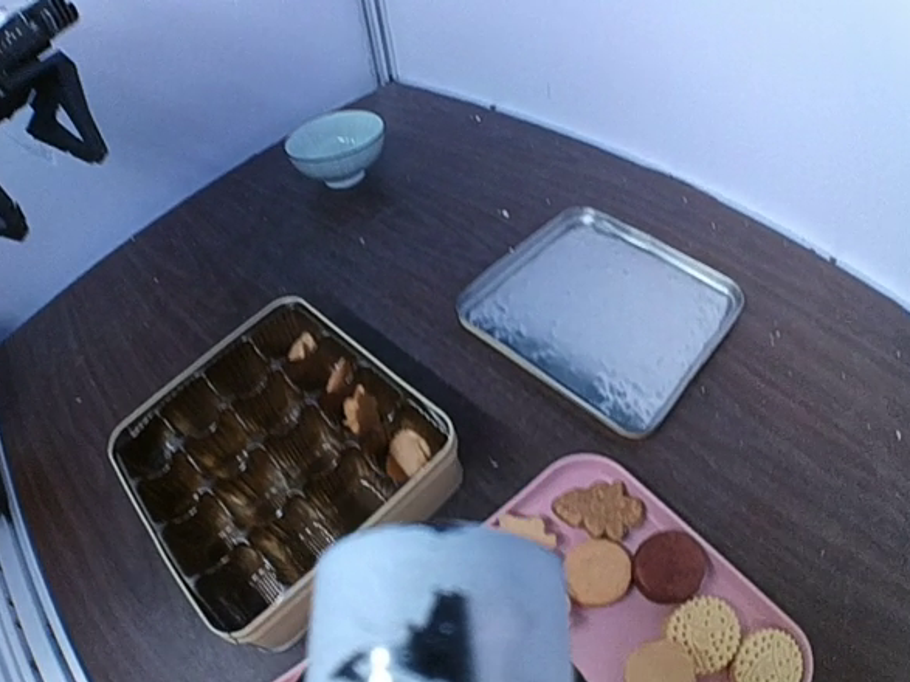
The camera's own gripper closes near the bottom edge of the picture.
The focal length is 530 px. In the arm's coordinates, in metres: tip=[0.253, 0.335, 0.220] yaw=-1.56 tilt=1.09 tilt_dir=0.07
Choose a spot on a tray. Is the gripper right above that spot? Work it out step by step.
Tray: pixel (613, 316)
Where the gripper would land: (441, 650)
Offset right in the picture ≈ 0.119 m
Offset up in the picture ≈ 0.269 m
Picture right, in the arm's axes = (cos(yaw), sin(yaw)) = (cos(-1.56), sin(-1.56)) = (0.011, -1.000)
Picture up, in the arm's axes = (-sin(yaw), cos(yaw)) = (1.000, 0.011)
Move = offset right × picture right + offset up × picture up = 0.119 × (0.011, -1.000) + 0.269 × (1.000, 0.011) = (0.270, -0.116) m
Goal = tip + move = (0.253, 0.335) + (0.270, -0.116) = (0.523, 0.219) m
Length of the move = √(0.270² + (-0.116)²) = 0.294 m
Lined up (within 0.02 m)? 0.294 ≥ 0.02, so no
